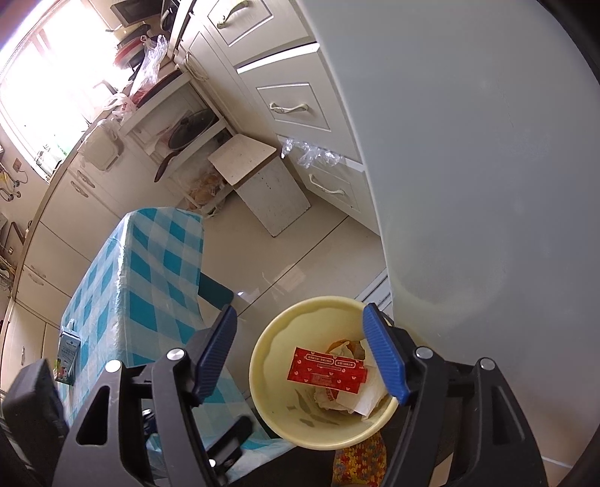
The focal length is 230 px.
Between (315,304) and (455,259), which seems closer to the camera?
(455,259)

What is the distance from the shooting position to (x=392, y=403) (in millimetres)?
208

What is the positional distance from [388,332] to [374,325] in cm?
1.1

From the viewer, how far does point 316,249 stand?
700 millimetres

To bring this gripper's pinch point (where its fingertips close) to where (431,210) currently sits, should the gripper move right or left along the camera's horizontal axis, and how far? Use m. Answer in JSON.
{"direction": "right", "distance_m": 0.062}

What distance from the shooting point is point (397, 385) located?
0.216 feet

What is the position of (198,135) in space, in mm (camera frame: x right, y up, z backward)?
(-421, 483, -809)

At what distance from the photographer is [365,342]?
40.9cm

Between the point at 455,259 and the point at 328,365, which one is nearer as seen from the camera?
the point at 455,259

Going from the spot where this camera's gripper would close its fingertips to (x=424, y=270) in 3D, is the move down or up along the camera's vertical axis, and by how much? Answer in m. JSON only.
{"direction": "up", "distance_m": 0.023}

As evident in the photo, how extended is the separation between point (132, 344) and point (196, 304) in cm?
29.7

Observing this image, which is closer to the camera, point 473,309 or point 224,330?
point 224,330

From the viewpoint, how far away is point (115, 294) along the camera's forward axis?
26.6 cm

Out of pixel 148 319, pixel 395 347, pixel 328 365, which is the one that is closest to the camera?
pixel 395 347

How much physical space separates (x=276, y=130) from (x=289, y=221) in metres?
0.328

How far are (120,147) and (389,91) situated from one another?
3.911 ft

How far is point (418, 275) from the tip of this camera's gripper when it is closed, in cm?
9.4

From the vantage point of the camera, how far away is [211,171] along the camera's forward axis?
3.185ft

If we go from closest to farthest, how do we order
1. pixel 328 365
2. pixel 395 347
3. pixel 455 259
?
pixel 395 347, pixel 455 259, pixel 328 365

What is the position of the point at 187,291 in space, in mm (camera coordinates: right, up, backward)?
(-278, -98, -517)

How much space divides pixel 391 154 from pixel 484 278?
79 millimetres

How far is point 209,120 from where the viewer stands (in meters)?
0.830

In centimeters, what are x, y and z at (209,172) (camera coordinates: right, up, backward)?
(-41.9, 36.5, -96.9)

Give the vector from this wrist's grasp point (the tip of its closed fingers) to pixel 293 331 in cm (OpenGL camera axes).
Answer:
(-1.2, -9.5, -23.2)

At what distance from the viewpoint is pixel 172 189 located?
1082mm

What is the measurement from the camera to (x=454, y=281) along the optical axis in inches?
4.73

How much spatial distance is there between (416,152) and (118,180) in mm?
1286
